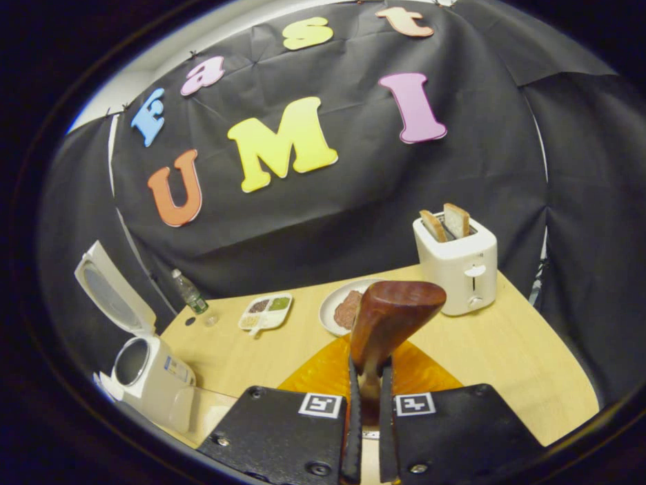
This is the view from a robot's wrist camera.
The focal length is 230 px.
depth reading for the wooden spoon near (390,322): 6.7 centimetres
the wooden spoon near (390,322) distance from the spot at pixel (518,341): 35.5 centimetres
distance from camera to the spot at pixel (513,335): 23.2 centimetres
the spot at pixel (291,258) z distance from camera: 78.0 centimetres
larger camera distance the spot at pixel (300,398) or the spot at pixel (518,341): the spot at pixel (518,341)
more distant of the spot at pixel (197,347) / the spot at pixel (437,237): the spot at pixel (197,347)
